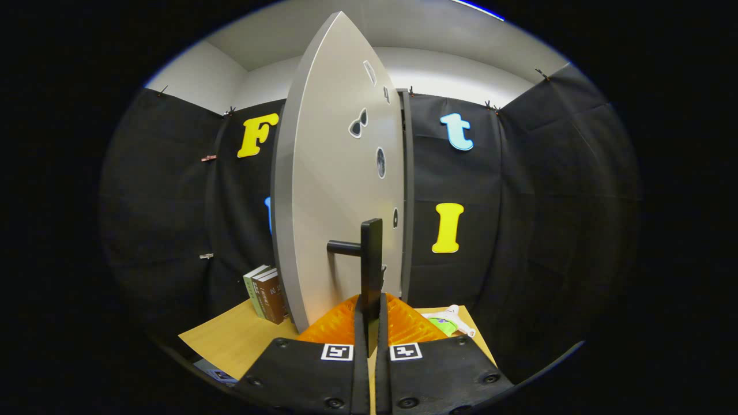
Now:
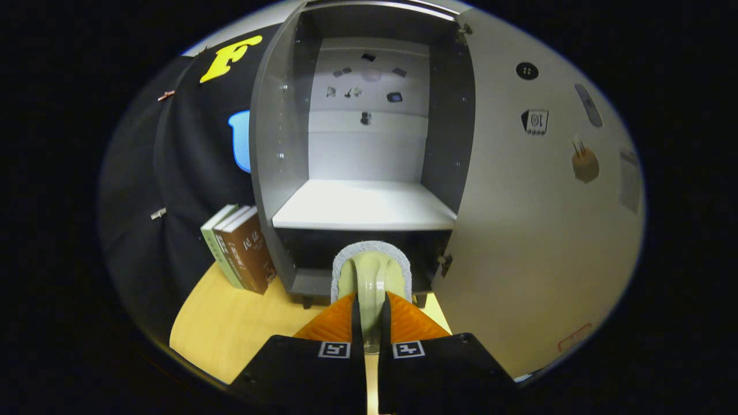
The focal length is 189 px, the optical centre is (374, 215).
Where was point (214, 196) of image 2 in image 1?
[254, 255]
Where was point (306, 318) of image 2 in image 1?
hidden
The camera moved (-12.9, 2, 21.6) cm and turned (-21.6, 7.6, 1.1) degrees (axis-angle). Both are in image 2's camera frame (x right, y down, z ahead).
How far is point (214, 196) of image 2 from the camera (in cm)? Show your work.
Same point in image 1: (254, 255)
Lens distortion: too large to triangulate
Depth by eye: about 56.7 cm
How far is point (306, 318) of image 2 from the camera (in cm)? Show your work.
Same point in image 1: hidden, so can't triangulate
Depth by eye: about 38.7 cm
